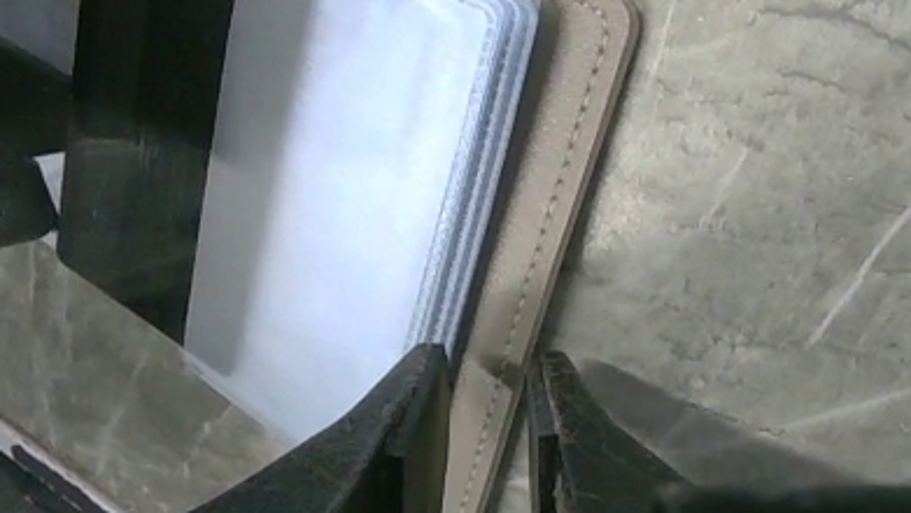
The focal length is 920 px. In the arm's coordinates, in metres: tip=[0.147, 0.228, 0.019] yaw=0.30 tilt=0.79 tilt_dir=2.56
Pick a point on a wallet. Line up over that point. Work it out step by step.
Wallet: pixel (450, 259)
Where the gripper would land: (527, 344)
Error right in the picture ≈ -0.009 m
Error up in the picture ≈ 0.015 m
Picture right, in the arm's axes = (cos(yaw), sin(yaw)) = (cos(0.30), sin(0.30)) = (0.955, 0.296)
Picture up, in the arm's axes = (-sin(yaw), cos(yaw)) = (-0.296, 0.955)
Move = error right · picture right + error up · picture up = -0.009 · (0.955, 0.296) + 0.015 · (-0.296, 0.955) = (-0.013, 0.012) m
Goal = tip + move = (0.147, 0.228) + (-0.013, 0.012) = (0.134, 0.240) m
Distance to move = √((-0.013)² + 0.012²) = 0.018 m
Lined up already (within 0.02 m)? 0.018 < 0.02, so yes
